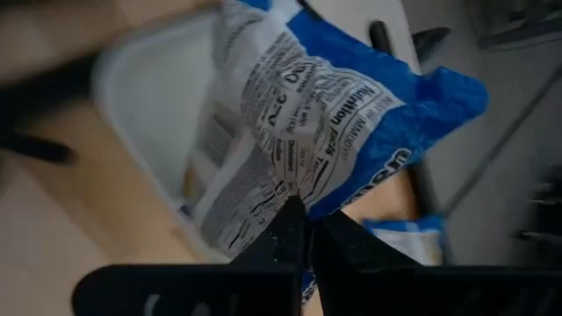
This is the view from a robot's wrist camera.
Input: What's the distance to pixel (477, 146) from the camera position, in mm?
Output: 2096
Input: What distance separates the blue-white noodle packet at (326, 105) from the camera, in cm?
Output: 8.8
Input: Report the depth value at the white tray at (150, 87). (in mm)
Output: 193
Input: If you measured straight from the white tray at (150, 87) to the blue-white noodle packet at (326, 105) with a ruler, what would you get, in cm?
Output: 15.1
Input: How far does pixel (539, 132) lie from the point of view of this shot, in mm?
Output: 2614
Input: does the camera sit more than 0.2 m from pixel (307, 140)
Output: nope
